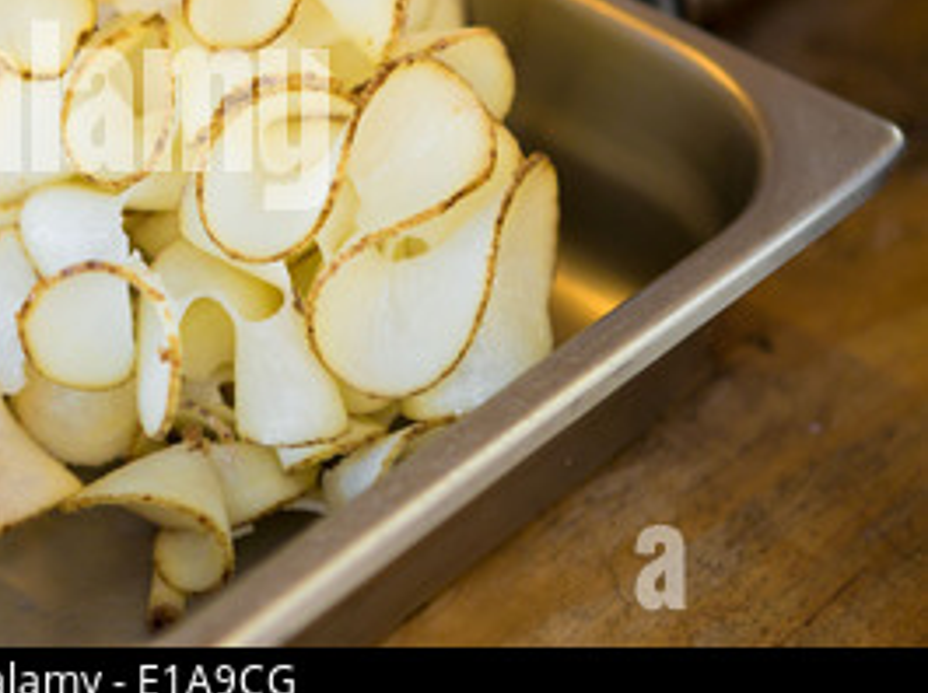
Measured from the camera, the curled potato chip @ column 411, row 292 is 76.0 centimetres away.
